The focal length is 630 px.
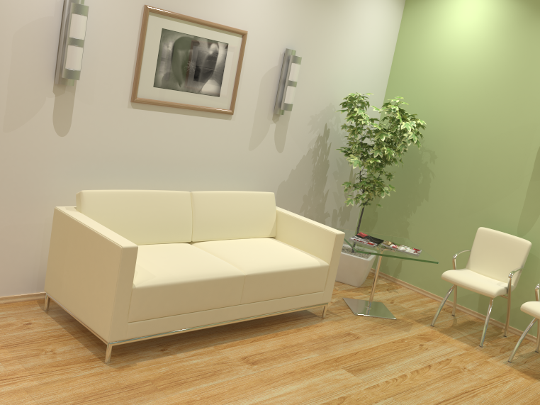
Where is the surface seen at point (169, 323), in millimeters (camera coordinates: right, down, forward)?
(-647, 776, 4031)

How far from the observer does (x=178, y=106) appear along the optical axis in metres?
4.89

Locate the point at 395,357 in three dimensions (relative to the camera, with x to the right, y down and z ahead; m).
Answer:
(0.94, 1.16, 4.69)

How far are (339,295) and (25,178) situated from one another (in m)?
3.01

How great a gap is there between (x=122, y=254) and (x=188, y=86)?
178cm

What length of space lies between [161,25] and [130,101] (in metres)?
0.60

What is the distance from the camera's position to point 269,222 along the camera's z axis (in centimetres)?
540

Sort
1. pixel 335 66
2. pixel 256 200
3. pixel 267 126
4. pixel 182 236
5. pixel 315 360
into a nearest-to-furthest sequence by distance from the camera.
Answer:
pixel 315 360, pixel 182 236, pixel 256 200, pixel 267 126, pixel 335 66

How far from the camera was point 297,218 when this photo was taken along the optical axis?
532 cm

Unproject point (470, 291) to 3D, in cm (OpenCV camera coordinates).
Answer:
(193, 86, 604)

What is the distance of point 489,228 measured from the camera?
227 inches

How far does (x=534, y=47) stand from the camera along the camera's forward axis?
5.60 metres

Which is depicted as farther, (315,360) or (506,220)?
(506,220)

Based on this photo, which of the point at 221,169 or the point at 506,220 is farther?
the point at 506,220

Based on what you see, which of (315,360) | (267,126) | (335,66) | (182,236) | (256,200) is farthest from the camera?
(335,66)

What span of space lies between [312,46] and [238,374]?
3152mm

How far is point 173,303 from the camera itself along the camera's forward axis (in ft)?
13.1

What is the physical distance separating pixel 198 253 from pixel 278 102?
1759 mm

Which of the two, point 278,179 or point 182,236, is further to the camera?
point 278,179

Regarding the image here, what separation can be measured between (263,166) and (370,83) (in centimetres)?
162

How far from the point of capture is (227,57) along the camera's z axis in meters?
5.12

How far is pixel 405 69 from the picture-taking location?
6543mm

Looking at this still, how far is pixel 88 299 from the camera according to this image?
3.89 m
